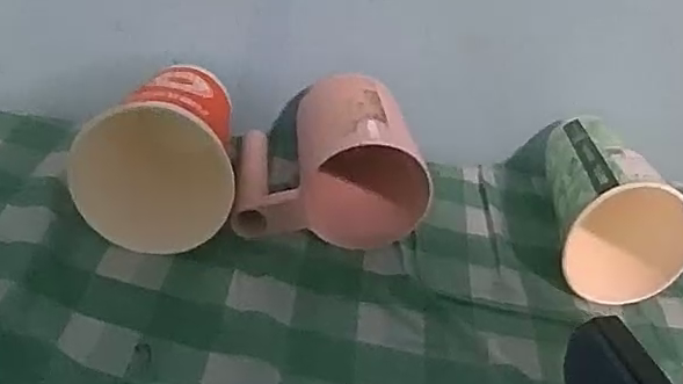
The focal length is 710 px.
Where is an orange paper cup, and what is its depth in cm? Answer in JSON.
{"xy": [152, 169], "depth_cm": 36.4}
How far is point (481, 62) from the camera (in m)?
0.476
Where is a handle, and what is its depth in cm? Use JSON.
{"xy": [261, 211], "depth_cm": 39.8}
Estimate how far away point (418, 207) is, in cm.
40.2
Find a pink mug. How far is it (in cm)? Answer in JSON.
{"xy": [364, 186], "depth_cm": 42.7}
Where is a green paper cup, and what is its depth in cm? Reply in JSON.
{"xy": [629, 227], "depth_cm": 42.0}
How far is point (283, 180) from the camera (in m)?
0.458
